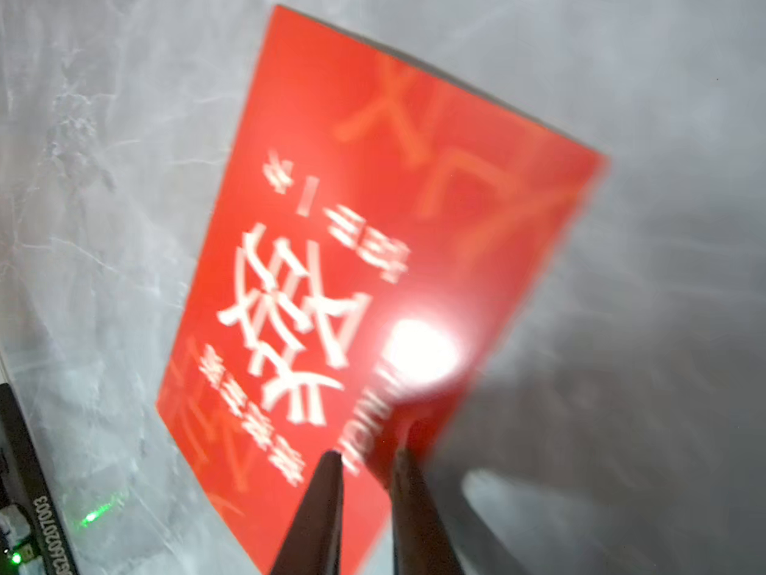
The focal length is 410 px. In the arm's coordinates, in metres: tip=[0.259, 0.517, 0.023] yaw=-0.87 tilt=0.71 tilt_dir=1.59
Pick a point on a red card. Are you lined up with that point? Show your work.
Red card: pixel (400, 197)
Going straight down, the gripper lands at: (383, 459)
Offset right in the picture ~ 0.005 m
Offset up in the picture ~ 0.059 m
Picture right, in the arm's axes = (cos(yaw), sin(yaw)) = (cos(-0.87), sin(-0.87)) = (0.645, -0.764)
Picture up, in the arm's axes = (-sin(yaw), cos(yaw)) = (0.764, 0.645)
Move = offset right * picture right + offset up * picture up = 0.005 * (0.645, -0.764) + 0.059 * (0.764, 0.645) = (0.048, 0.034) m
New position = tip + move = (0.259, 0.517) + (0.048, 0.034) = (0.307, 0.551) m
Length of the move = sqrt(0.048**2 + 0.034**2) = 0.059 m
Lined up (within 0.02 m)? 0.059 >= 0.02, so no
